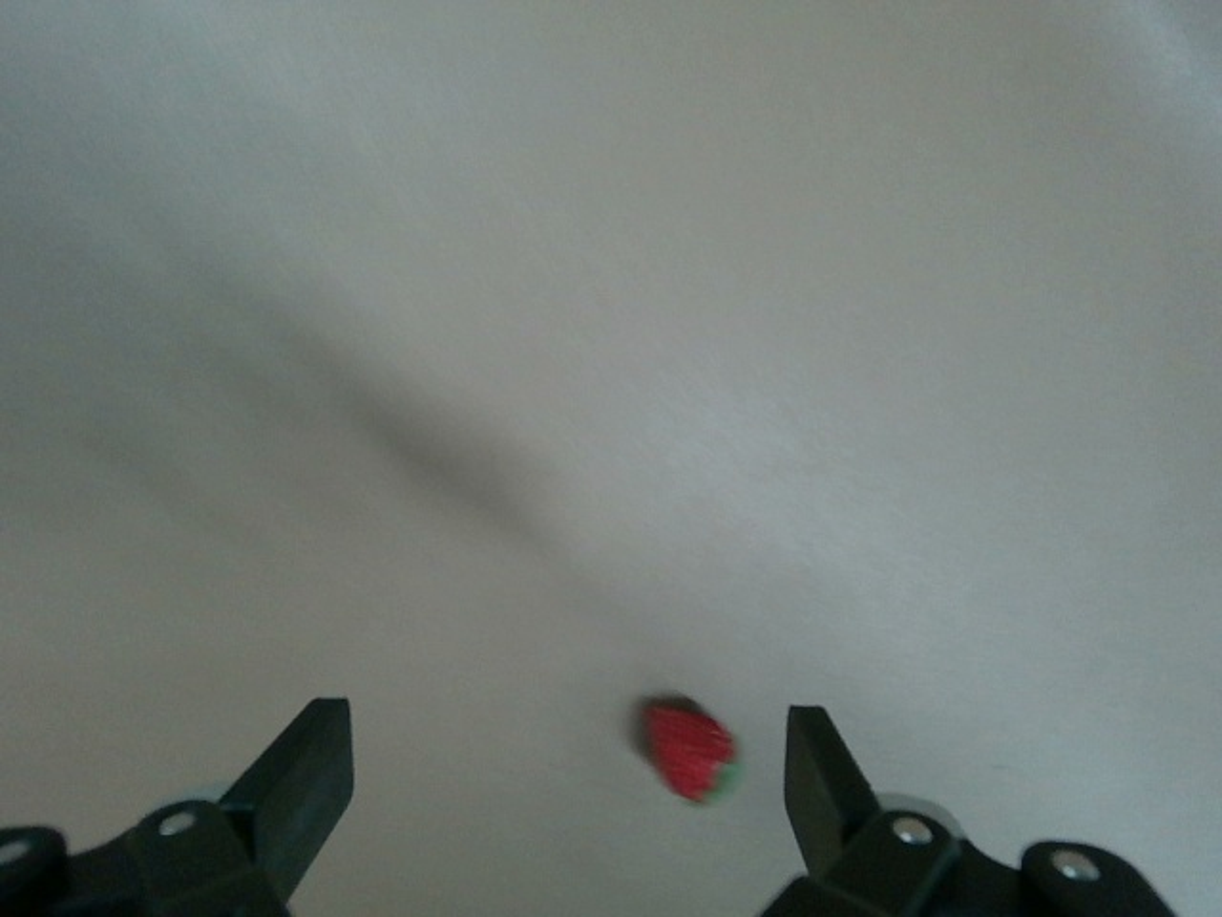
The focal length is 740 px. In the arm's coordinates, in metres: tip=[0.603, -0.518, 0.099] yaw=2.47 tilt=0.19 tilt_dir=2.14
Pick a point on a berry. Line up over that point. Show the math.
Berry: at (688, 751)
Where the gripper would land: (537, 604)
Offset right in the image ≈ 0.050 m
Offset up in the image ≈ -0.051 m
Image right, in the arm's axes = (cos(yaw), sin(yaw)) = (cos(2.47), sin(2.47)) = (-0.783, 0.622)
Image up, in the arm's axes = (-sin(yaw), cos(yaw)) = (-0.622, -0.783)
Move = offset right * image right + offset up * image up = 0.050 * (-0.783, 0.622) + (-0.051) * (-0.622, -0.783) = (-0.007, 0.071) m
Goal = tip + move = (0.603, -0.518) + (-0.007, 0.071) = (0.596, -0.447) m
Length of the move = sqrt((-0.007)^2 + 0.071^2) = 0.071 m
Already lined up (within 0.02 m)? 0.071 >= 0.02, so no
